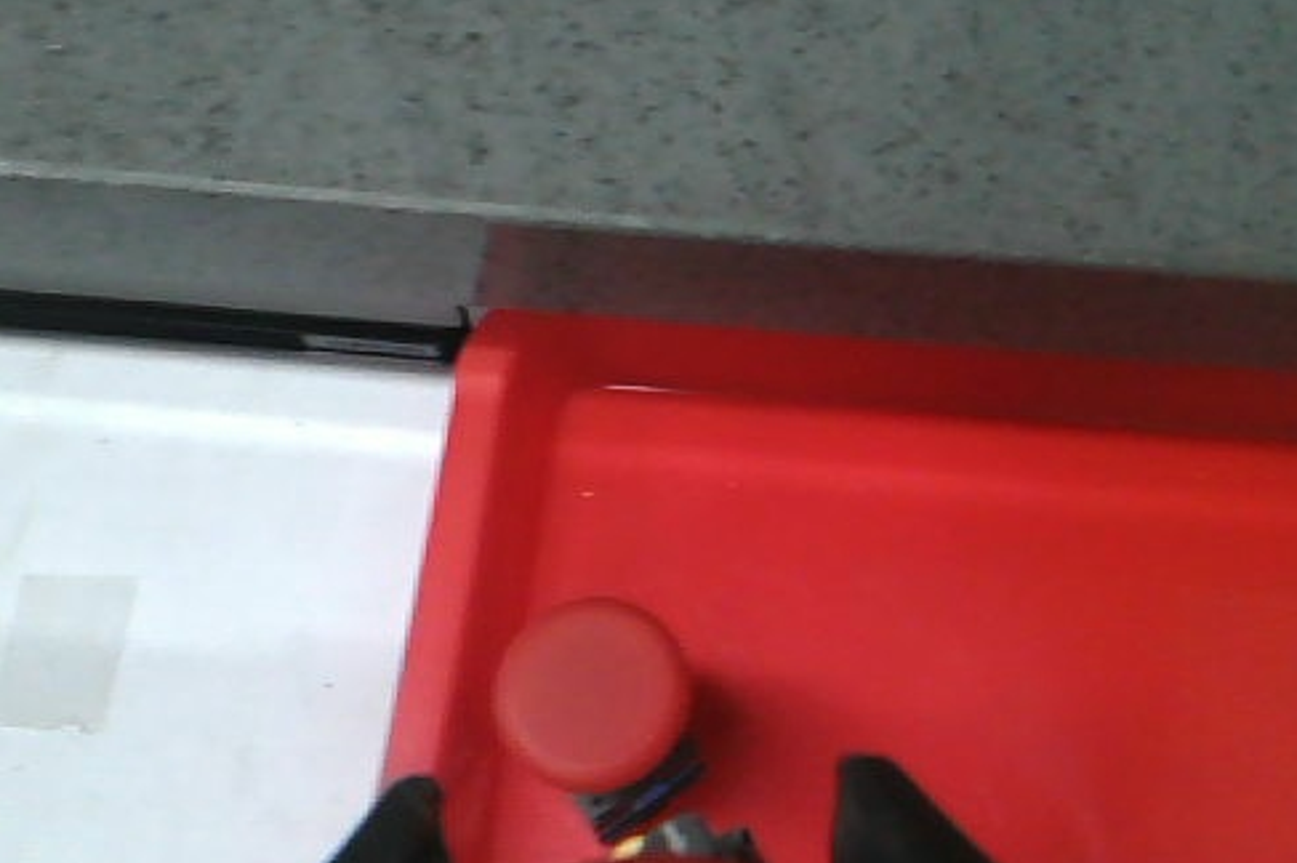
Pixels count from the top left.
For someone behind the camera facing the same way, is the red tray located at (1154,611) on their left-hand side?

No.

The red tray located at (1154,611) lands on which side, right or left, if the image is flipped side-to-side?

Left.

